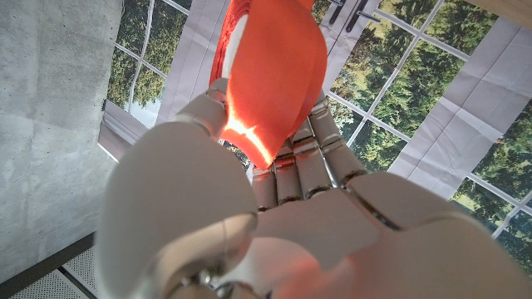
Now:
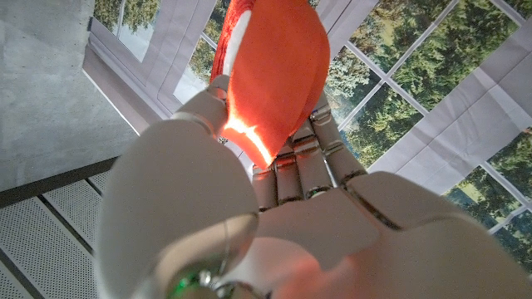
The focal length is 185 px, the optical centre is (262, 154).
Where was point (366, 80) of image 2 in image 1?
[351, 120]
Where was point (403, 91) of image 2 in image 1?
[385, 124]
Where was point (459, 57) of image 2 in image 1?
[424, 91]
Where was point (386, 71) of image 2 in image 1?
[366, 110]
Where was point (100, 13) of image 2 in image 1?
[112, 96]
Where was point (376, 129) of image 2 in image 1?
[369, 159]
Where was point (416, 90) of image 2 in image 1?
[396, 122]
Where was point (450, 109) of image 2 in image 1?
[428, 133]
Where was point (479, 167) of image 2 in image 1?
[466, 178]
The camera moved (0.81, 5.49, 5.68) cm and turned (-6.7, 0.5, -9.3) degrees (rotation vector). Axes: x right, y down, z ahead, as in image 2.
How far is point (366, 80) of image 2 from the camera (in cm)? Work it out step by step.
Match in image 1: (351, 120)
Lens distortion: small, but non-square pixels can throw off triangulation
Depth ≈ 42.8 cm
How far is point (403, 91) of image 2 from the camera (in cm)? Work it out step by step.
Match in image 1: (385, 124)
Lens distortion: small, but non-square pixels can throw off triangulation
Depth ≈ 41.4 cm
